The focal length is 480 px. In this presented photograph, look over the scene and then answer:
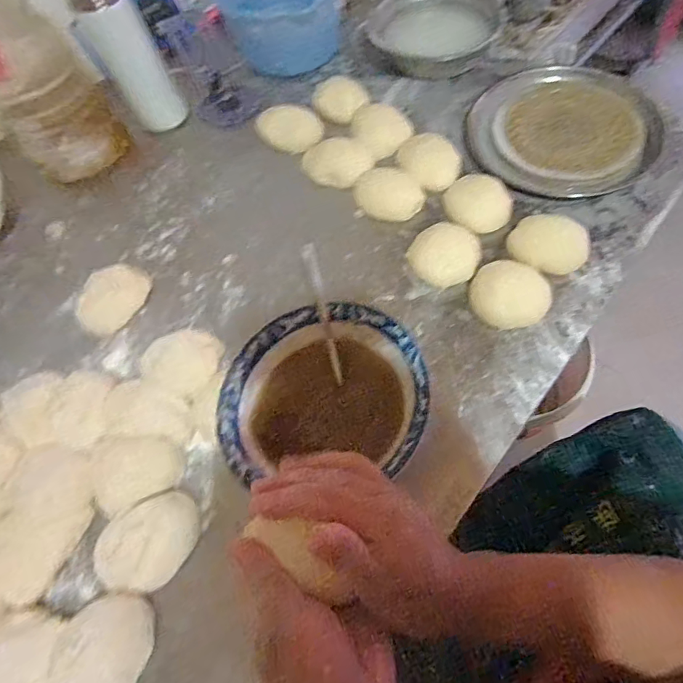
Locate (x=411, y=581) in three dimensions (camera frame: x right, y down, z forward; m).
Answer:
(0.046, 0.144, 0.306)

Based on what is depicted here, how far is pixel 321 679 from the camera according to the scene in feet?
0.916

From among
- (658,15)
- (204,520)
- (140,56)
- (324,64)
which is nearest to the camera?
(204,520)

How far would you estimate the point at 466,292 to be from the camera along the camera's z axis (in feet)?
1.598

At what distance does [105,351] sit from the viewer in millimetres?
545

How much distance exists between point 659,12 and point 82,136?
1.881m

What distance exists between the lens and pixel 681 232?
6.574 ft

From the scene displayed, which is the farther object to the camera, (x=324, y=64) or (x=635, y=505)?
(x=324, y=64)

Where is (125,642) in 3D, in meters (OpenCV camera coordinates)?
(-0.151, 0.217, 0.411)

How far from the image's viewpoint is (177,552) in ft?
1.419

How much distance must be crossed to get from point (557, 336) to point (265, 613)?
33.5cm

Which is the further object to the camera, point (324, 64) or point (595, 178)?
point (324, 64)

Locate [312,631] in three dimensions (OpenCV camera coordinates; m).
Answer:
(-0.012, 0.156, 0.286)

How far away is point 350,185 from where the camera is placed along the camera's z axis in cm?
57.7

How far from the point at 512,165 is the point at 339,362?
0.317 m

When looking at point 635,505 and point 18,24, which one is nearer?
point 635,505

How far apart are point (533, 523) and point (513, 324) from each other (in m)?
0.229

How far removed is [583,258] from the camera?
471 millimetres

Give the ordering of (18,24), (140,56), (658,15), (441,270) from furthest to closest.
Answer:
(658,15), (140,56), (18,24), (441,270)

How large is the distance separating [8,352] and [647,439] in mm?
706

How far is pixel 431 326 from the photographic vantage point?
48.4 cm

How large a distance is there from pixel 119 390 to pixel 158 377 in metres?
0.035

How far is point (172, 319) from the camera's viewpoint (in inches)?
21.23
